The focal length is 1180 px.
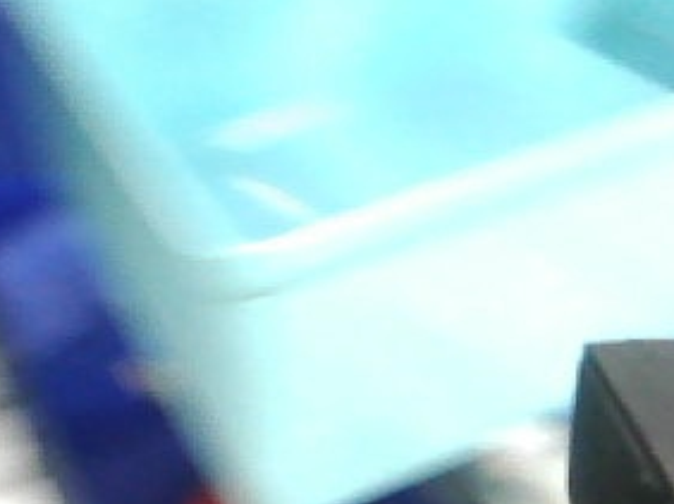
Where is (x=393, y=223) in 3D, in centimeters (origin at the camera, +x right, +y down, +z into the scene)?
(1.4, -0.7, 29.7)

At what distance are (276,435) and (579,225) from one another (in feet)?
0.328

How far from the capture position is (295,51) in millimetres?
510

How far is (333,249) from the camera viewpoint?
0.961ft

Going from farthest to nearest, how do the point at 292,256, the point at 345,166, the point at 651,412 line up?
the point at 345,166 > the point at 292,256 > the point at 651,412

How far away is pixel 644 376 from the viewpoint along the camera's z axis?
112 mm

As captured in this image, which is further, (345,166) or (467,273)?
(345,166)

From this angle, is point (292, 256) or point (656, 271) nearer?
point (292, 256)

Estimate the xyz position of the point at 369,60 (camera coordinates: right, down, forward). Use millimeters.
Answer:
(15, -84, 521)

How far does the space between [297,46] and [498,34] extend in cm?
10.4

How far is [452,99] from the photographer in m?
0.540

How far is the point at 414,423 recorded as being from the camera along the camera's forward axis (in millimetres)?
352

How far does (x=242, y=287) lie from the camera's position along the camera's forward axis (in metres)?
0.289

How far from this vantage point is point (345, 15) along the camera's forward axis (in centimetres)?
51.3

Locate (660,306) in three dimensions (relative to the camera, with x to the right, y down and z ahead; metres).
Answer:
(0.096, 0.015, 0.382)

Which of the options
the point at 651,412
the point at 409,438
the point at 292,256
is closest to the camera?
the point at 651,412

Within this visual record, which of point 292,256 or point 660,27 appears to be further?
point 660,27

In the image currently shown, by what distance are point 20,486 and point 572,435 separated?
11.18 inches

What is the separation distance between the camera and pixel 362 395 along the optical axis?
1.100 ft

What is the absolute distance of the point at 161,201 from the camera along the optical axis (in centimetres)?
30.7

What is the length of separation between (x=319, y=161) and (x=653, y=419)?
0.402 meters

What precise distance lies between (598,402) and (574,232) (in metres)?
0.228

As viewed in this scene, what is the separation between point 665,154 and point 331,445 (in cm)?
12.1
